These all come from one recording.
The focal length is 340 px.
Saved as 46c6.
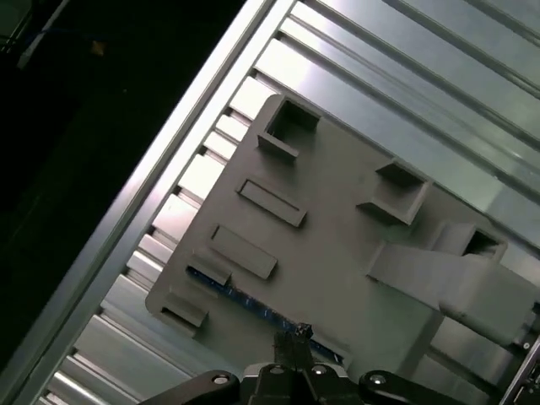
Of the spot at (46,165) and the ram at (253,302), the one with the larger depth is the spot at (46,165).
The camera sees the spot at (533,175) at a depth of 28.2 centimeters.
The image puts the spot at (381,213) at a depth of 24.8 centimeters.
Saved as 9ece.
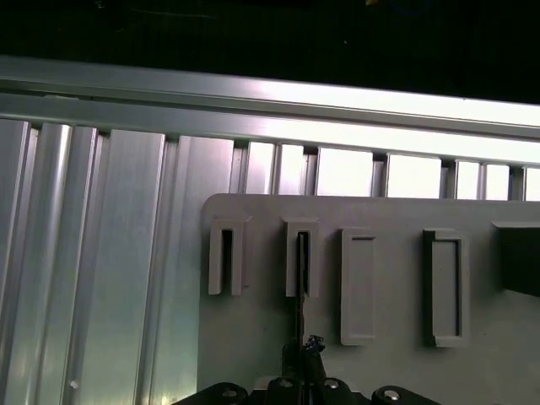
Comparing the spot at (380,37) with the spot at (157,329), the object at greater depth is the spot at (380,37).
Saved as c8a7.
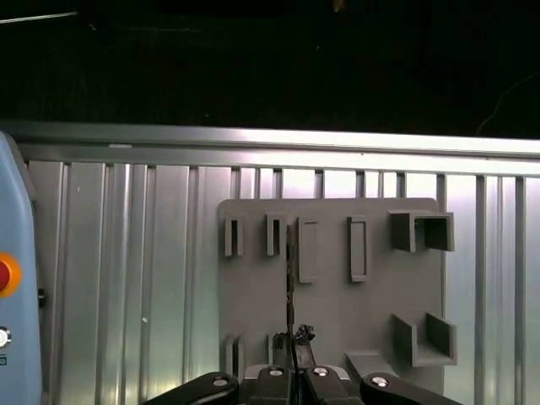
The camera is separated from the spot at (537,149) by 32.3 centimeters.
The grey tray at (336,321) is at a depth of 30.7 centimeters.
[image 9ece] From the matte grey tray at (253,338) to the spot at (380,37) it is 96.2 centimeters.
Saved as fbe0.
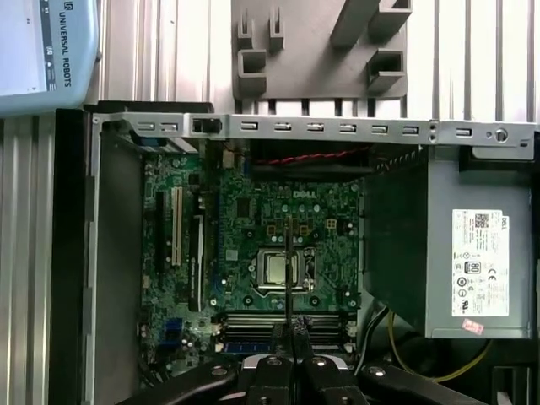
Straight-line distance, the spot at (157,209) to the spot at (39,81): 18.4 centimeters.
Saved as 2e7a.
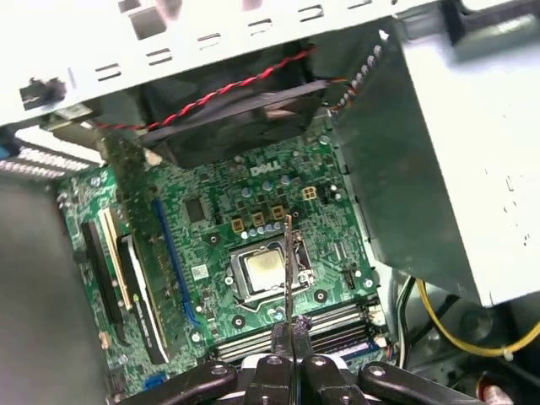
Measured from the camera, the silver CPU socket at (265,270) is 28.7 centimeters away.
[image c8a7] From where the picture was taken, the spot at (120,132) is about 31.0 centimeters away.
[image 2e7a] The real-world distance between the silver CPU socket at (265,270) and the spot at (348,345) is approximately 9.4 centimeters.
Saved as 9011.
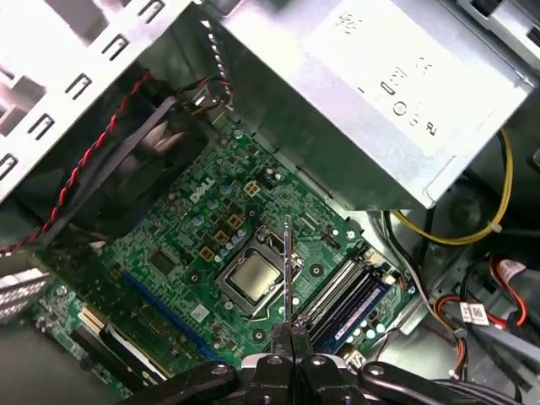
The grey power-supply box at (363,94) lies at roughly 15.3 centimeters from the camera.
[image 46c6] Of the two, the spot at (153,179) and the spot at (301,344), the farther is the spot at (153,179).
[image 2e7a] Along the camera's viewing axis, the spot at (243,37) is 13.8 centimeters out.
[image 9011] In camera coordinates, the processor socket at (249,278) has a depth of 28.5 centimeters.
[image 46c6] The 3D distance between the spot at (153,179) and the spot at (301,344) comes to 19.4 centimeters.
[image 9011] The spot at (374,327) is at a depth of 28.9 centimeters.
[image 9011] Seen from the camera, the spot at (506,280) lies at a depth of 23.6 centimeters.
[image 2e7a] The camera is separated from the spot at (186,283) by 29.1 centimeters.
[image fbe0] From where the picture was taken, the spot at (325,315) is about 37.9 centimeters away.
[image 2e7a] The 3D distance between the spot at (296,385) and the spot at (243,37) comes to 13.4 centimeters.
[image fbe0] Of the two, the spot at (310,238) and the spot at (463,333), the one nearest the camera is the spot at (463,333).
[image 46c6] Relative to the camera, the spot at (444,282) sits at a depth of 15.1 centimeters.
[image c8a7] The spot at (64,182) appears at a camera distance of 31.0 centimeters.
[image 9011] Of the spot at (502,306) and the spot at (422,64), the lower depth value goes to the spot at (422,64).
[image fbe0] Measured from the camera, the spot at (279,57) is 39.0 centimeters away.
